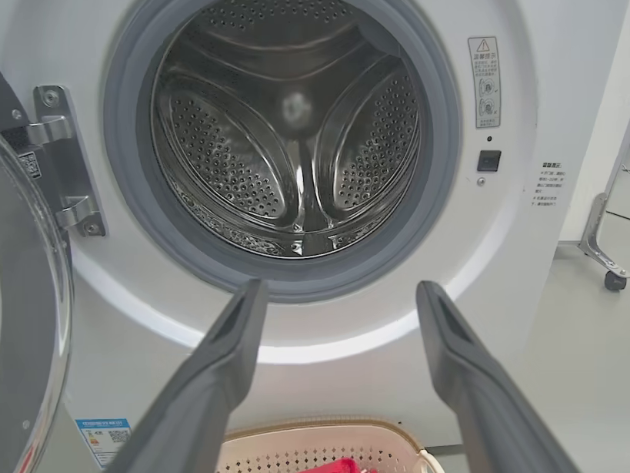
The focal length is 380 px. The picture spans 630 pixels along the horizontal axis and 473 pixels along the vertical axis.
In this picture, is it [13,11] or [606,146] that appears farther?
[606,146]

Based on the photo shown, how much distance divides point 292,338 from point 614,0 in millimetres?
486

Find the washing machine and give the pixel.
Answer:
(547, 52)

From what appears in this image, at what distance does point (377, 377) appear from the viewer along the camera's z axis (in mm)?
508

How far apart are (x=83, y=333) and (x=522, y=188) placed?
20.96 inches

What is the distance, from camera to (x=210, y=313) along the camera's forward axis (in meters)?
0.47

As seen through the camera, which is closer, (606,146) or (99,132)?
(99,132)

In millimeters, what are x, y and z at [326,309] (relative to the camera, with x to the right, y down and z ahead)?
(15, 93, 473)

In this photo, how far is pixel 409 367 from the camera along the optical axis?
1.645 feet

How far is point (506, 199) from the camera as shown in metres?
0.40

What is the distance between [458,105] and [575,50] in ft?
0.37

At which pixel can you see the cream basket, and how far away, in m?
(317, 440), 0.497 m

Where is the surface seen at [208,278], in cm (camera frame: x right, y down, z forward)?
(-12.4, 5.0, 45.0)

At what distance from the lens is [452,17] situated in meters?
0.34

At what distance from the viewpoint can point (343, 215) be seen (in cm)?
47.0

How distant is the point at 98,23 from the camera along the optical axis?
347 mm

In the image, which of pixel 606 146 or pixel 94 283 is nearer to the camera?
pixel 94 283

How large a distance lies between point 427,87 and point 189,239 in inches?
11.77

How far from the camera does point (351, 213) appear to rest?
46.6cm
